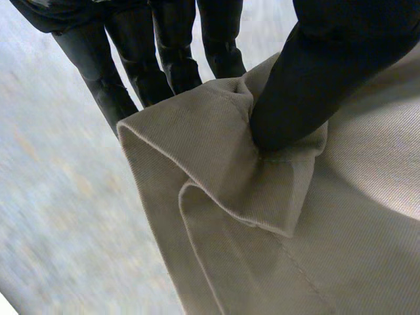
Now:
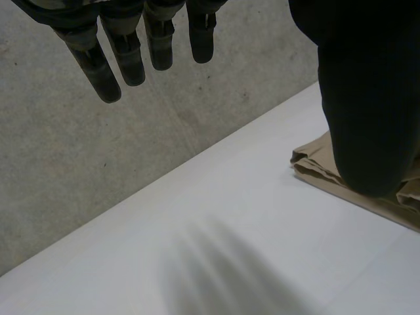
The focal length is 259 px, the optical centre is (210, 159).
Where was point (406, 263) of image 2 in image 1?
out of view
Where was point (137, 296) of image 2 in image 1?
out of view
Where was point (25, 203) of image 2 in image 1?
out of view
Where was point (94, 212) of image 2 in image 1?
out of view
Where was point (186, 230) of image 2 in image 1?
out of view
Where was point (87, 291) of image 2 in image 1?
out of view
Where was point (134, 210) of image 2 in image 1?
out of view
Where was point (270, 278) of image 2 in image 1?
out of view
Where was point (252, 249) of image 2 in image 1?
out of view
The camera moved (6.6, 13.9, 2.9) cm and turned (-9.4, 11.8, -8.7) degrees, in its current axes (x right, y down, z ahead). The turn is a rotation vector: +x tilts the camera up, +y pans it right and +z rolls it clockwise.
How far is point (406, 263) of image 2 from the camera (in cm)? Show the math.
Same point in image 1: out of view, so can't triangulate
Depth by eye ≈ 24.3 cm
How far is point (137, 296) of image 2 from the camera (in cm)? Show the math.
Same point in image 1: out of view, so can't triangulate
Depth by eye ≈ 35.1 cm
